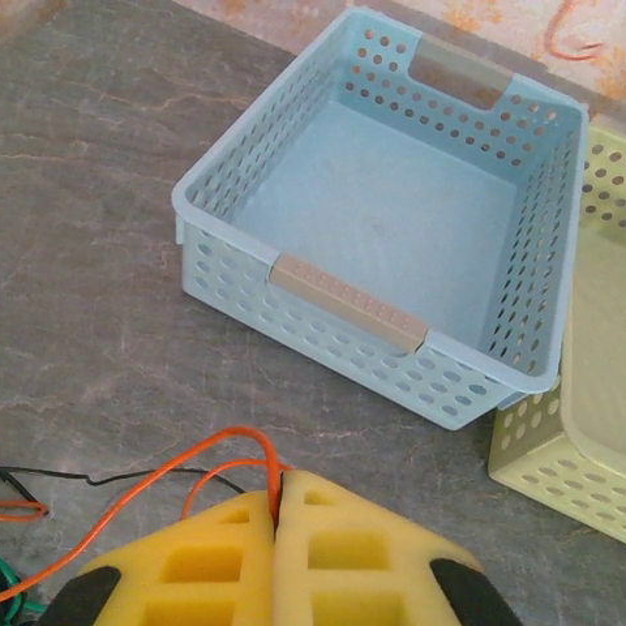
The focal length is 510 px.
Width-wise, the basket at 378,221 comes in at 20.9 cm.
